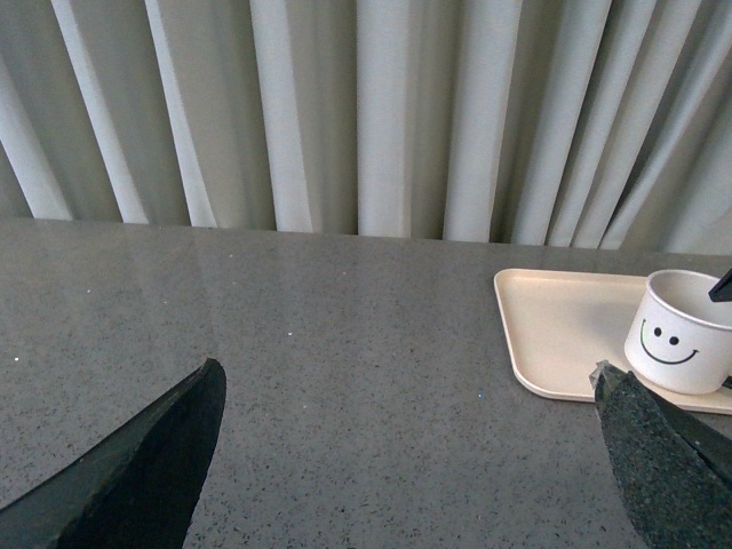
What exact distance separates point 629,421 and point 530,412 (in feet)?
1.128

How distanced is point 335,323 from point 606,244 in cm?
44.6

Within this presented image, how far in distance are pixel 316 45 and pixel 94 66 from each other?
0.286 metres

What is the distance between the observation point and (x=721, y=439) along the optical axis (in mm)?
74

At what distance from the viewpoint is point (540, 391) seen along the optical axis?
0.411 m

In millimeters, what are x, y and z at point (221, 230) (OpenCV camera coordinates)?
(-230, -81, 728)

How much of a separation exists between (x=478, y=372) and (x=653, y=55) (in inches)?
16.59

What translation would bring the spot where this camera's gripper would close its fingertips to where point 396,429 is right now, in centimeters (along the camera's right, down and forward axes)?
(1.7, 10.4, 28.3)

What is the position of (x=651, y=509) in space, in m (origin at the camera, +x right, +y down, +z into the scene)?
(0.052, 0.041, 0.082)

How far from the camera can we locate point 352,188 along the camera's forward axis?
697 mm

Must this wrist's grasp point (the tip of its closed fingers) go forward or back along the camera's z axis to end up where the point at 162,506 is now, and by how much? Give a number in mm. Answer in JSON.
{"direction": "back", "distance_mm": 26}

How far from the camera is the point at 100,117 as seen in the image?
0.622 m

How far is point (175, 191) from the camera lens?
72.2cm

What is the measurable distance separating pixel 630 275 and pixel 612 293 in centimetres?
6.7

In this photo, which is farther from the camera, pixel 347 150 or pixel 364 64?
pixel 347 150

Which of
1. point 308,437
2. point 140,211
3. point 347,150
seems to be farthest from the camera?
point 140,211

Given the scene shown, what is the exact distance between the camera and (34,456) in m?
0.357

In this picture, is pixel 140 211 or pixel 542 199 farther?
pixel 140 211

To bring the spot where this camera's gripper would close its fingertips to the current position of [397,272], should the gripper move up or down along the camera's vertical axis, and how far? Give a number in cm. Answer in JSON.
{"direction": "up", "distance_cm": 3.3}

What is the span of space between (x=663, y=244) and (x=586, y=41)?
1.144ft

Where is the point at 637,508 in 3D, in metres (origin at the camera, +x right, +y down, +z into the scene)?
(0.051, 0.043, 0.085)

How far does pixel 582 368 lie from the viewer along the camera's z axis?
45.2 cm

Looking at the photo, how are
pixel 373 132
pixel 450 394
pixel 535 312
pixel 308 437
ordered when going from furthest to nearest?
pixel 373 132, pixel 535 312, pixel 450 394, pixel 308 437

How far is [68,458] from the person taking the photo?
357 millimetres

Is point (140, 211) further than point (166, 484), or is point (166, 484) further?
point (140, 211)

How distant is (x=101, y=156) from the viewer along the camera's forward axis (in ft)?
2.314

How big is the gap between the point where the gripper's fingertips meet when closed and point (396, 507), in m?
0.264
